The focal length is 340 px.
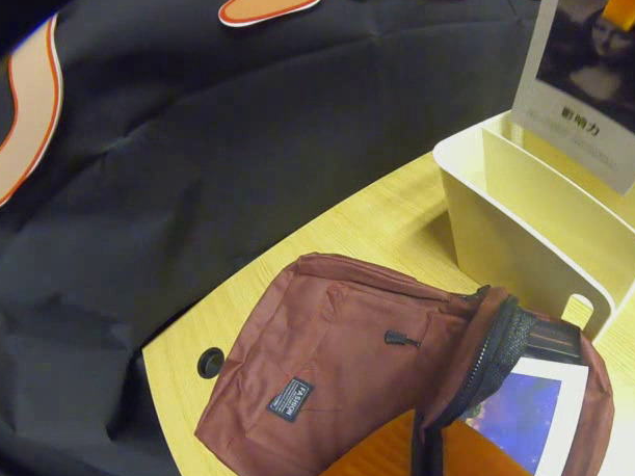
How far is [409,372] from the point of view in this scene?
29.2 cm

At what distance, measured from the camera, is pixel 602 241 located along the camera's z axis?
0.827 feet

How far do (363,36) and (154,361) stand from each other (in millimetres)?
661

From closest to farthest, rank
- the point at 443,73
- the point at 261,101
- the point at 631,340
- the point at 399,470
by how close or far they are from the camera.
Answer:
the point at 399,470 < the point at 631,340 < the point at 261,101 < the point at 443,73

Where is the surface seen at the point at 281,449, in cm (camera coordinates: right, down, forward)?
(-5.1, 22.3, 26.1)

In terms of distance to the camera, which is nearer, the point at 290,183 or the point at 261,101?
the point at 261,101

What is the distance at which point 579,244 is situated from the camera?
28.9 centimetres

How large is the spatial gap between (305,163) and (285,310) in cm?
26.5

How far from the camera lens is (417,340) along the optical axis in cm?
30.7

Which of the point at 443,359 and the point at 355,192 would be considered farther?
the point at 355,192

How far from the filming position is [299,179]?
0.53 m

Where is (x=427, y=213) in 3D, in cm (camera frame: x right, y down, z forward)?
(17.9, -4.9, 52.6)

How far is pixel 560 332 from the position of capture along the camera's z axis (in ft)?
0.76

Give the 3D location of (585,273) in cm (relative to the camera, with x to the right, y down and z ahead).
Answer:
(21.5, 2.7, 20.5)

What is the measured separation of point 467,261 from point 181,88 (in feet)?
1.44

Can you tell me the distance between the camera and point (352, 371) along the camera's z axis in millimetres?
309

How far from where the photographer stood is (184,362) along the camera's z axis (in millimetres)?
488

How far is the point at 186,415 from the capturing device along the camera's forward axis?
41.6 cm

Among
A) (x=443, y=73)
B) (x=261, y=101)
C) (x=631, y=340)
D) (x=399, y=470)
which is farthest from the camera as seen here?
(x=443, y=73)

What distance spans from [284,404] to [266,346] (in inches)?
2.94

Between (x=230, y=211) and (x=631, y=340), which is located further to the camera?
(x=230, y=211)

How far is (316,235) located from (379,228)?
0.11 m

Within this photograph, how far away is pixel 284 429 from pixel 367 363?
117 mm
